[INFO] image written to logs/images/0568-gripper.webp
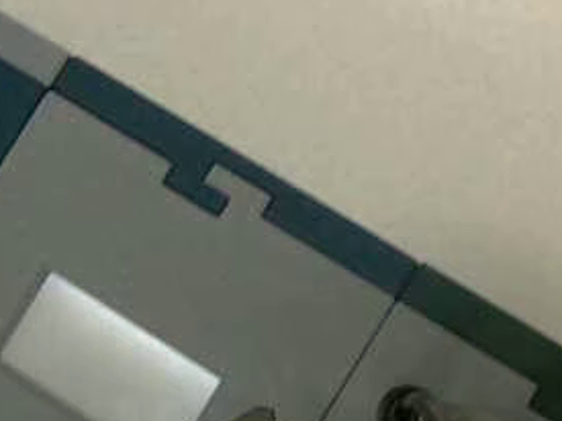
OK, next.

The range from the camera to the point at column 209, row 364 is 199 mm.
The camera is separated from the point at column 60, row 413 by 202 mm.
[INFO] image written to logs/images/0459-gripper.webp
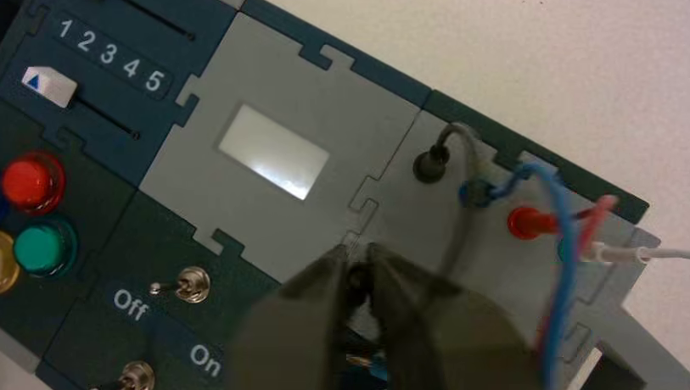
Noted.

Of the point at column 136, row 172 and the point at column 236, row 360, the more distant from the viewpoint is the point at column 136, row 172.
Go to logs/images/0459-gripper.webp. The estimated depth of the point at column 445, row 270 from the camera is 154 mm.
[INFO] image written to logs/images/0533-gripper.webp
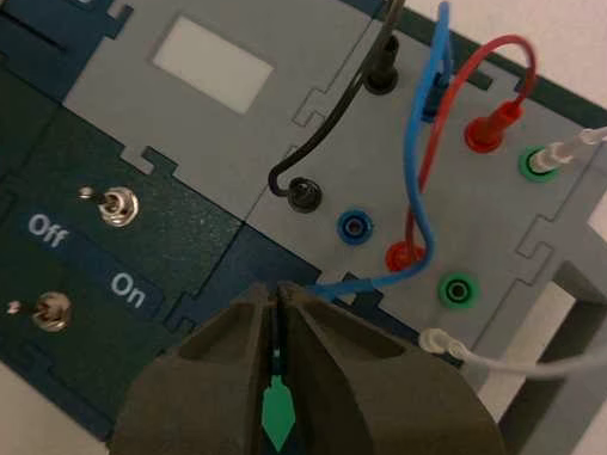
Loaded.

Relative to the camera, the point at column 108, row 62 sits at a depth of 215 mm.
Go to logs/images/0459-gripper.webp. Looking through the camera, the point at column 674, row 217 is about 225 mm away.
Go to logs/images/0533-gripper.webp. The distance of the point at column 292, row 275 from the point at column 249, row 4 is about 116 mm.
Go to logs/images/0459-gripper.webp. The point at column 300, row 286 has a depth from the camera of 96 mm.
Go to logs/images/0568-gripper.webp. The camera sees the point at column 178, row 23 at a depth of 311 mm.
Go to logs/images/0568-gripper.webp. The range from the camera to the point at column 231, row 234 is 204 mm.
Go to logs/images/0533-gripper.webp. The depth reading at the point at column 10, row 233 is 212 mm.
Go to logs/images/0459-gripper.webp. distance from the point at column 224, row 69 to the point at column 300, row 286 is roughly 121 mm
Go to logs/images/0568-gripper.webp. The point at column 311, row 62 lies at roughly 302 mm from the camera.
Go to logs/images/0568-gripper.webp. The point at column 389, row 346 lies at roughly 195 mm from the camera.
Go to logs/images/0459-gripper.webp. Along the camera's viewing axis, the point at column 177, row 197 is 170 mm out.
